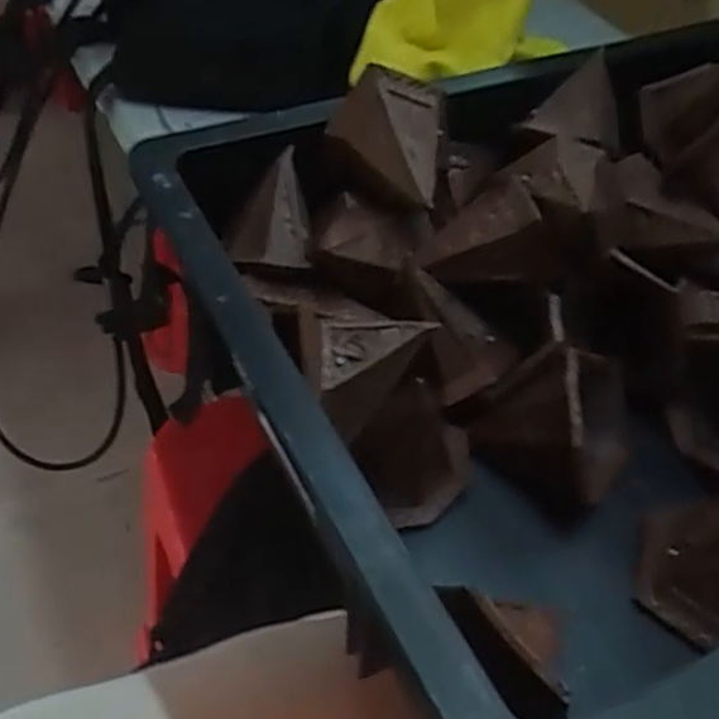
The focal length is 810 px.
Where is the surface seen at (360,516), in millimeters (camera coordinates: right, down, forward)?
(0, 47, 240)

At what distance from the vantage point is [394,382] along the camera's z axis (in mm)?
323

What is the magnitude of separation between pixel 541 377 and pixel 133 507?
3.119ft

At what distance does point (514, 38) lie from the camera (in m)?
0.523

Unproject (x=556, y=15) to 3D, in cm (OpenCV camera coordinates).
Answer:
(17.3, -30.2, 72.7)

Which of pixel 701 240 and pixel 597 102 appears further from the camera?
pixel 597 102

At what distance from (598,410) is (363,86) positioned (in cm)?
18.3

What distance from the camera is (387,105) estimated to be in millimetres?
397

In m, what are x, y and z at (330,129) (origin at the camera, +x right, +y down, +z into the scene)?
(-0.014, -0.109, 0.389)

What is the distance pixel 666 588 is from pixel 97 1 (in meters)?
0.585

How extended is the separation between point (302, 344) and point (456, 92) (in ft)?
0.659

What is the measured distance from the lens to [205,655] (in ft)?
1.369

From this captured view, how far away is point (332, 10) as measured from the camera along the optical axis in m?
0.586

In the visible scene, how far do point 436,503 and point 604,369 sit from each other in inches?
3.77

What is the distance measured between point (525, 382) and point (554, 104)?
164 mm

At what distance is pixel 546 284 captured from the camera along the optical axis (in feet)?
1.203

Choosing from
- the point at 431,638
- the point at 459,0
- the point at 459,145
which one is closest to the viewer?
the point at 431,638

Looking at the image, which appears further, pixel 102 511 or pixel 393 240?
pixel 102 511

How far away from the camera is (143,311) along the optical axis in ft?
1.777

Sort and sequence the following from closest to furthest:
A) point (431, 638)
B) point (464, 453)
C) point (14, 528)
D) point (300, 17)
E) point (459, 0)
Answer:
1. point (431, 638)
2. point (464, 453)
3. point (459, 0)
4. point (300, 17)
5. point (14, 528)

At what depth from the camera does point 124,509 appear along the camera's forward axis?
118.0cm

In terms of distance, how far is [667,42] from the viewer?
47.6cm

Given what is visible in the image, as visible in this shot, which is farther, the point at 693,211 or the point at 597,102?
the point at 597,102
